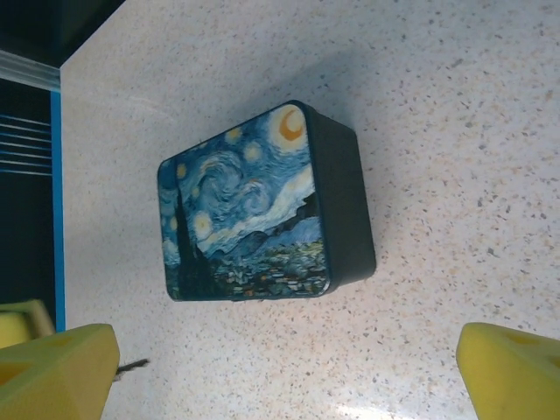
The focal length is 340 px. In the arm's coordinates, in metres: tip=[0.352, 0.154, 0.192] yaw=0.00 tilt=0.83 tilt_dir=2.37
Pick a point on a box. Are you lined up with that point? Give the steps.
Box: pixel (263, 205)
Where the gripper would land if lowered straight down: (447, 278)
Gap right in the picture ≈ -0.098 m
Gap up in the picture ≈ 0.052 m
Picture right, in the arm's axes = (cos(yaw), sin(yaw)) = (cos(0.00), sin(0.00)) = (1.000, 0.000)
Picture up, in the arm's axes = (-sin(yaw), cos(yaw)) = (0.000, 1.000)
Move = gap right · picture right + gap up · picture up = -0.098 · (1.000, 0.000) + 0.052 · (0.000, 1.000) = (-0.098, 0.052) m
Target = tip + move = (0.352, 0.154) + (-0.098, 0.052) = (0.254, 0.206) m
Distance to move = √((-0.098)² + 0.052²) = 0.111 m
Lined up (within 0.02 m)? 0.111 ≥ 0.02, so no
